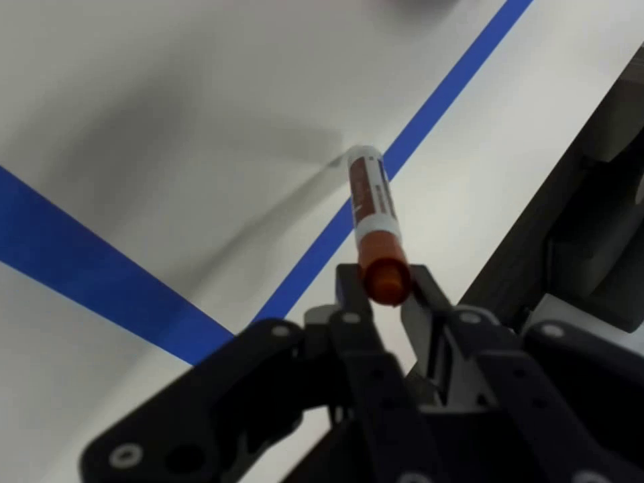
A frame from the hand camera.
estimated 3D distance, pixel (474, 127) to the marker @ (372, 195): 6.8 inches.
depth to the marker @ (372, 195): 8.0 inches.
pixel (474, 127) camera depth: 13.5 inches.
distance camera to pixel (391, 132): 10.8 inches.
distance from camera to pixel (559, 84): 16.7 inches.
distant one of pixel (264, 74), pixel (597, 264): Pixel (597, 264).
